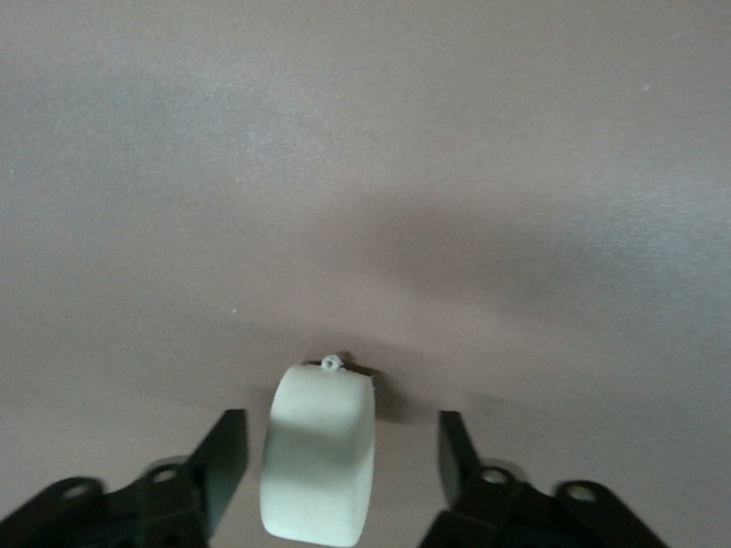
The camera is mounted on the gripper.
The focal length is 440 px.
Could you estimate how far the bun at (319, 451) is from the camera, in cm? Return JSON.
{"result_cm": 13.6}
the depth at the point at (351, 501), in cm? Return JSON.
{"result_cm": 13.7}
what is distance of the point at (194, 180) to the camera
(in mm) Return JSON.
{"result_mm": 159}
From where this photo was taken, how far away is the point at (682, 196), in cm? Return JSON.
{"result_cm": 14.6}
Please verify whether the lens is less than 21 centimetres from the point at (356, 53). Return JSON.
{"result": true}
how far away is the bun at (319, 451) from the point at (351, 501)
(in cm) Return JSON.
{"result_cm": 1.9}
